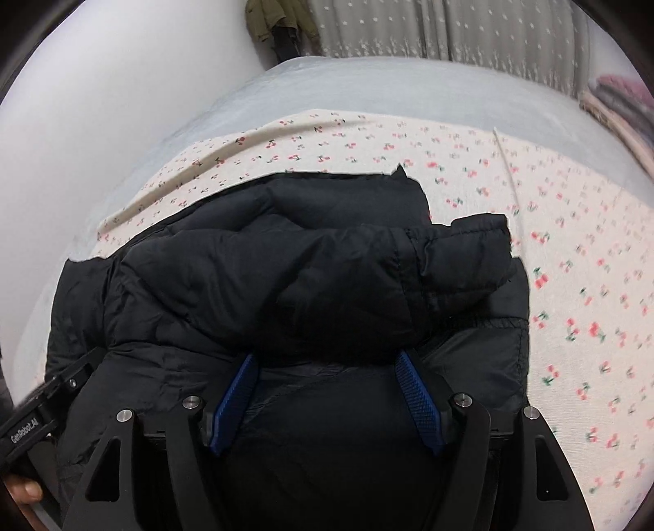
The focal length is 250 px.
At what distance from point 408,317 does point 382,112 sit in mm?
347

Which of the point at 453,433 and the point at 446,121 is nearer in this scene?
the point at 453,433

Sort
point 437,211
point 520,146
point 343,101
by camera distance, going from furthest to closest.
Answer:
point 343,101, point 520,146, point 437,211

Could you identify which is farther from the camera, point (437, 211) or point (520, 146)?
point (520, 146)

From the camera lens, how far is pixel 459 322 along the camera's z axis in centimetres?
11.5

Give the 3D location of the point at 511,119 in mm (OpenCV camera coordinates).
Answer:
(313, -278, 266)

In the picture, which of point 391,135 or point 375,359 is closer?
point 375,359

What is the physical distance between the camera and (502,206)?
0.553 feet

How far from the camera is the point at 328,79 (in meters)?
0.523

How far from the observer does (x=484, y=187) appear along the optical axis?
0.185m

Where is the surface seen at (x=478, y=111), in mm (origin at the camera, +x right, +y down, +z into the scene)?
(256, -289, 287)

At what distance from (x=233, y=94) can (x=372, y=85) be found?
22.67 inches

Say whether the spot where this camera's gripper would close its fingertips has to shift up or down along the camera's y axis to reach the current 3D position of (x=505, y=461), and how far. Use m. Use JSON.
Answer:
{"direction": "down", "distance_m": 0.022}

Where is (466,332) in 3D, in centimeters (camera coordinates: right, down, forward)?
(7.2, 2.5, 11.3)

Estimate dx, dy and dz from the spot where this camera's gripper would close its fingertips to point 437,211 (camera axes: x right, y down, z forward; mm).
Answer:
(86, -94, 49)

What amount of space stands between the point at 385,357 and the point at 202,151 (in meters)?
0.461

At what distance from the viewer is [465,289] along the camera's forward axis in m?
0.101

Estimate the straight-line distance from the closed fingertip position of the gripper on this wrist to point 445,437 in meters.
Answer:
0.080

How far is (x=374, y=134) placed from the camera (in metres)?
0.263

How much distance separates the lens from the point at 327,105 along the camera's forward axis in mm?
372

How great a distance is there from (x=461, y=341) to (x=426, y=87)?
543mm

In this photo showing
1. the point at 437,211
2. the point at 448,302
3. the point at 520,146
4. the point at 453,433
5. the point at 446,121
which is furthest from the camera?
the point at 446,121

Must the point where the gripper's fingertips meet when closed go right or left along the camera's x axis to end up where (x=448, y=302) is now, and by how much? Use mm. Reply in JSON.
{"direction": "right", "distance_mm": 54}

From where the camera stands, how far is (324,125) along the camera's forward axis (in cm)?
29.5

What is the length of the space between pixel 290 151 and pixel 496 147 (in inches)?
10.18

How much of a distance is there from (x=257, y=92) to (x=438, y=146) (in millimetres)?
679

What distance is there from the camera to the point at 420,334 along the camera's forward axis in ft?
0.354
